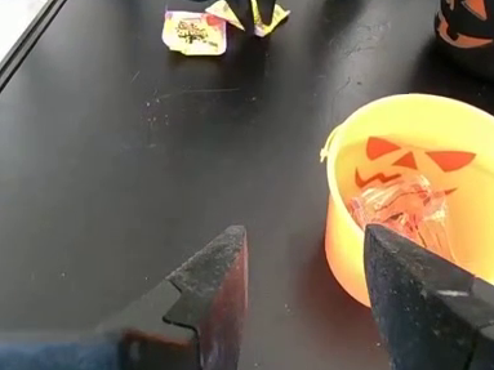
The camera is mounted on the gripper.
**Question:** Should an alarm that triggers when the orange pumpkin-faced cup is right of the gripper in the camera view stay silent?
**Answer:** no

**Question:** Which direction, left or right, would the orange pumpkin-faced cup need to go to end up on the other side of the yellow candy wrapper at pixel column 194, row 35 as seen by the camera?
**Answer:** left

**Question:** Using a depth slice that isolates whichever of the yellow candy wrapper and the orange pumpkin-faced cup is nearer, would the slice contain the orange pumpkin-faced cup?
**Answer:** yes

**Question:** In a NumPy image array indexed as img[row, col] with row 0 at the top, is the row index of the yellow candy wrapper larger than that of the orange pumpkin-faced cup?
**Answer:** no

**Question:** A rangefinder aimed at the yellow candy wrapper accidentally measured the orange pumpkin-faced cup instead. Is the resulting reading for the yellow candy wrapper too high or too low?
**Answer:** too low

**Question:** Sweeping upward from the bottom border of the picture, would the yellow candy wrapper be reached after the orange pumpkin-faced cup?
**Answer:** yes

